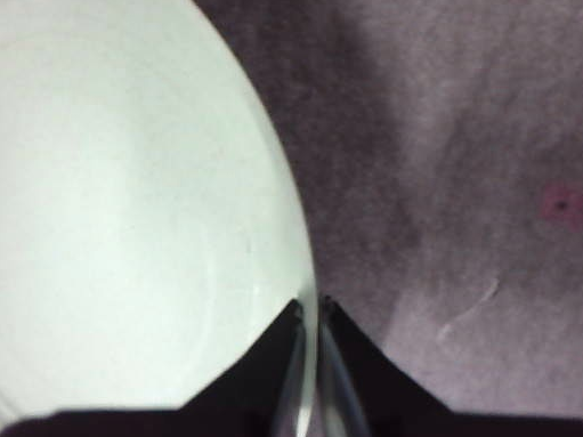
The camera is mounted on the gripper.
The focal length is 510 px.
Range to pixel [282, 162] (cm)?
approximately 14.6 centimeters
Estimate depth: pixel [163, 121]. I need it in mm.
approximately 151 millimeters
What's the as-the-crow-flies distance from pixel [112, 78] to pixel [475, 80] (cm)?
approximately 10.2 centimeters
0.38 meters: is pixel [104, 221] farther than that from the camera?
no
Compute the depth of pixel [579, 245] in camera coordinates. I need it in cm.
approximately 12.4 centimeters
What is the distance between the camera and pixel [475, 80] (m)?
approximately 0.126 meters
